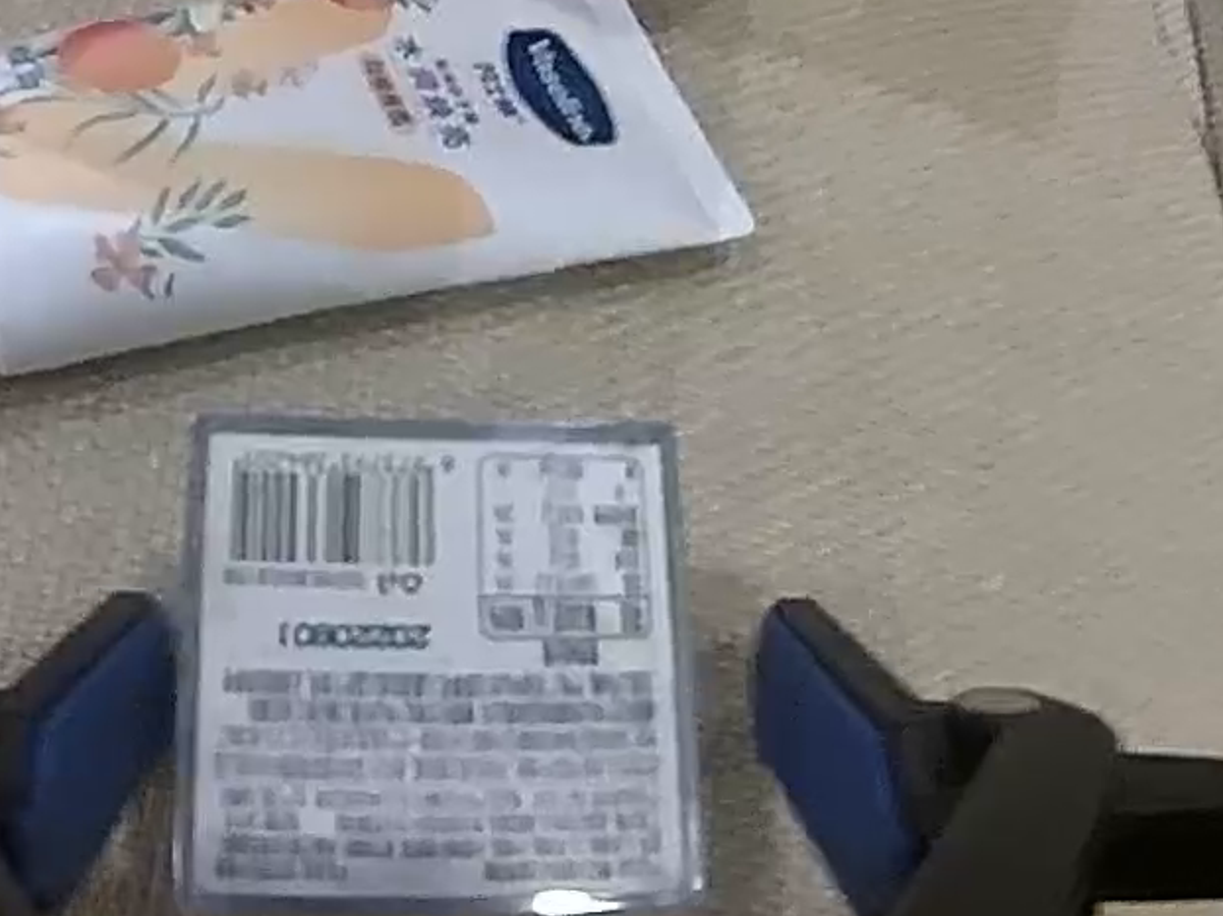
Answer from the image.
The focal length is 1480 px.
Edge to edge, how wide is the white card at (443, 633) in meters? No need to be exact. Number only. 0.04
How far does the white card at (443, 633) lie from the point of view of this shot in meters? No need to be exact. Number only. 0.11
